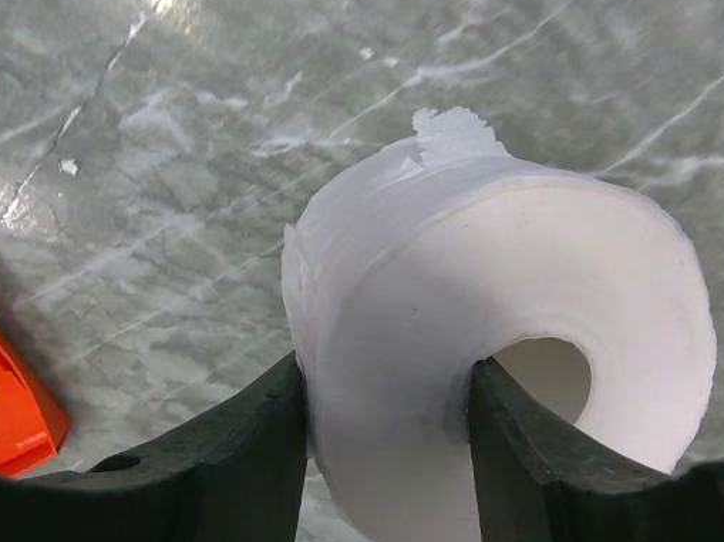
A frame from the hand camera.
The point at x=246, y=6 — depth? Report lengths in metres.
=> approx. 0.216 metres
In the actual world, the point at x=380, y=17 is how far from the point at x=677, y=152? Report lengths in metres.
=> approx. 0.165 metres
what depth is the point at x=677, y=152 at
Report lengths in metres.
=> approx. 0.274 metres
the camera and the point at x=637, y=57 less than 0.5 metres apart? Write 1 for yes and 0 for no.
=> 1
Estimate the extra distance from the camera to the point at x=380, y=17 compared with the point at x=408, y=162. Report lengths in metres.
=> approx. 0.069 metres
what depth is the point at x=649, y=33 at
Report lengths in metres.
=> approx. 0.253 metres
From the camera's point of view, is the point at x=514, y=98 more than 0.14 metres away? Write 1 for yes and 0 for no.
=> 1
Find the real distance, not the image one, between the point at x=649, y=33 and the point at x=514, y=98. Report lengths in metres.
=> approx. 0.074 metres
